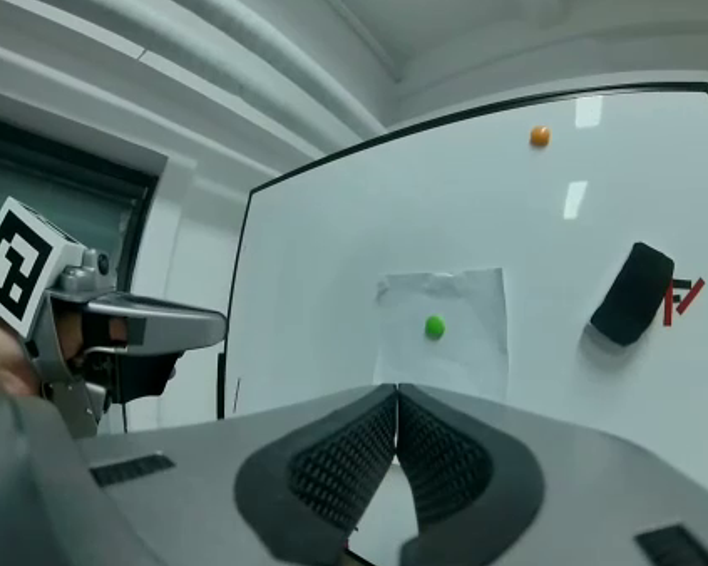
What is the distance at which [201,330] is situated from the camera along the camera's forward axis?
0.183 metres

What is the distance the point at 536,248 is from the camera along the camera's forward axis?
27.8 centimetres

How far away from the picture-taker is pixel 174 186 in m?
0.829

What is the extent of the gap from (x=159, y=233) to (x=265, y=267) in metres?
0.481

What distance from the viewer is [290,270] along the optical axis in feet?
2.043

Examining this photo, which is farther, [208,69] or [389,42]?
[389,42]

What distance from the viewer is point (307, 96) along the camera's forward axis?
0.819m

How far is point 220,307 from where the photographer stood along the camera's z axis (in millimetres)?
1016

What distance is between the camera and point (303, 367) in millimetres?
544

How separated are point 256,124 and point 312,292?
834 mm

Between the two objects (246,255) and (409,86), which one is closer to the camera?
(246,255)

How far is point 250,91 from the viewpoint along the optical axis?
27.63 inches

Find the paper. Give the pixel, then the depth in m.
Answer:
(444, 327), 0.352 m

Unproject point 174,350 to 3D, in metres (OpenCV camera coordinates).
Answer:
(-0.131, 0.051, 0.169)

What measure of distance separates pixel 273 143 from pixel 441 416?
1.245m

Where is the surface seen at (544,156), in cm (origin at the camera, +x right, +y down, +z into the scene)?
(27.3, -18.1, 27.4)

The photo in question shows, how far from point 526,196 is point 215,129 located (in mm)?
1173

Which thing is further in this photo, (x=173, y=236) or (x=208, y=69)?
(x=173, y=236)
